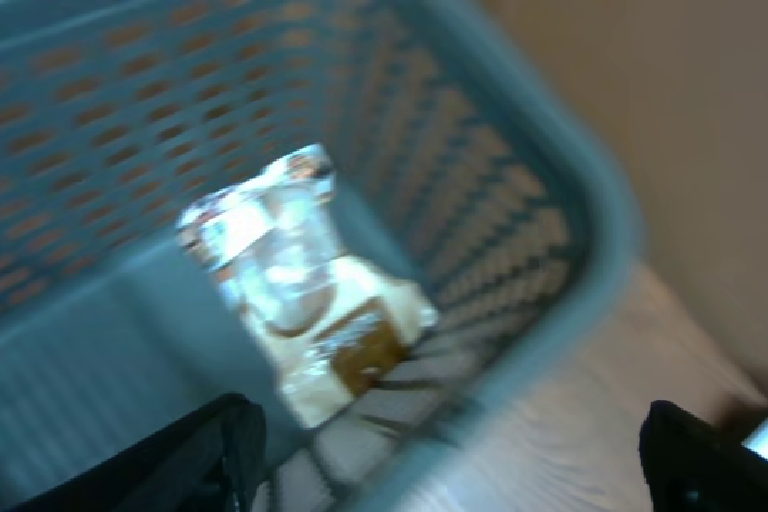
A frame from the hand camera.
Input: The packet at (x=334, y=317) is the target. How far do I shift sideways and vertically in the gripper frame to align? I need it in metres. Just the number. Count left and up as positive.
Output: (0.098, -0.151)
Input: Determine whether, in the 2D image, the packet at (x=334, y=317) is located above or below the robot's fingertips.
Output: above
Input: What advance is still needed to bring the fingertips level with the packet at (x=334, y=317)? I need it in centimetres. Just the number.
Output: 26.6
